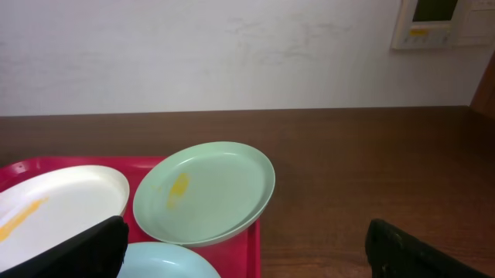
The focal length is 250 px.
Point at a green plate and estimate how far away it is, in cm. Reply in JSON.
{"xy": [203, 193], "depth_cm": 34.8}
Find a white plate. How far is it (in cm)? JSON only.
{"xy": [59, 203], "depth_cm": 34.6}
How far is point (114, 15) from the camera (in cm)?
52.7
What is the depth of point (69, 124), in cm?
57.7
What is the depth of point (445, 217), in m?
0.315
